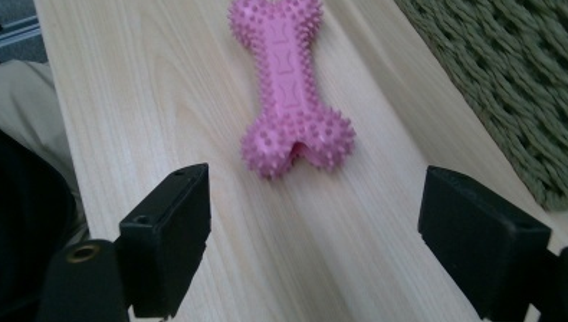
[request] If I'm looking through this camera, how far away is the pink spiky toy bone (cm)?
[reply] 16.3 cm
[request] Would the point at x=111, y=249 be farther from the viewpoint than the point at x=114, y=203?
[reply] nope
